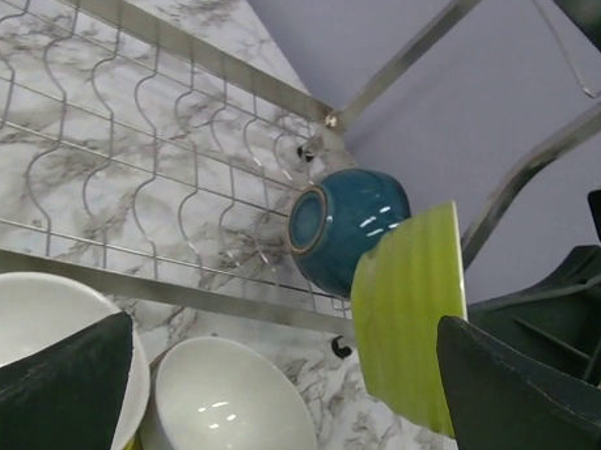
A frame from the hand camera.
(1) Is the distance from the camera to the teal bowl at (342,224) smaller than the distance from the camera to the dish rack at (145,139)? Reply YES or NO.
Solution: YES
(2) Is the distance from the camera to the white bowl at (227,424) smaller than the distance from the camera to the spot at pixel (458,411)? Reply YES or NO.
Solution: NO
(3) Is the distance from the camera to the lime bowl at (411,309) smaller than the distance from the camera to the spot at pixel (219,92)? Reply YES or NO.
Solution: YES
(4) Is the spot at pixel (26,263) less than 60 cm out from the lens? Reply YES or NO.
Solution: YES
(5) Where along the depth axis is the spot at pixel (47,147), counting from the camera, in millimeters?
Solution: 439
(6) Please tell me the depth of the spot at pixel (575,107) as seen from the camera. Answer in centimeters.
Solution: 60.7
